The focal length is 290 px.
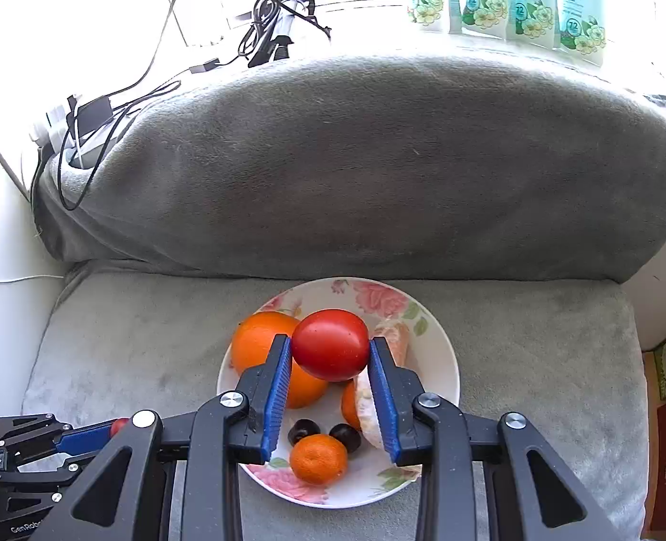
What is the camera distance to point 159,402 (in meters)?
0.234

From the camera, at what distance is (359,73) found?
13.1 centimetres

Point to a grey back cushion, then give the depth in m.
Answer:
(372, 169), 0.178 m

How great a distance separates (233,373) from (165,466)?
0.162 m

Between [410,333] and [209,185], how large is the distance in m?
0.183

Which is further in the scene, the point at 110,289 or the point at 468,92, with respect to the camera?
the point at 110,289

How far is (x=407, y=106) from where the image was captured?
0.451 ft

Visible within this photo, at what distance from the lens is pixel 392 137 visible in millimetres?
156

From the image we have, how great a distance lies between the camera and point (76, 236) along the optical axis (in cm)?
31.5

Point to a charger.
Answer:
(85,111)

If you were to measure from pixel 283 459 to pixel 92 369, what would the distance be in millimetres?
287

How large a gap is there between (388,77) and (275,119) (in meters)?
0.069

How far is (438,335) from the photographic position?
0.660 ft

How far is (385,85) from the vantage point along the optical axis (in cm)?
13.2

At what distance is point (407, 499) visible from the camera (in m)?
0.157

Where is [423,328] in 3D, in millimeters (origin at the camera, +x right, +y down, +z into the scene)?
(68, 43, 210)

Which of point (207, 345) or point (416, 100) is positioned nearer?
point (416, 100)

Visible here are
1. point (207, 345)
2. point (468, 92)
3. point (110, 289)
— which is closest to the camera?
point (468, 92)

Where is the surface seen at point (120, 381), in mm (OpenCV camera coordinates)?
(-242, 127, 254)

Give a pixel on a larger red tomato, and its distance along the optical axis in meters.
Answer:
[331,345], 0.110 meters
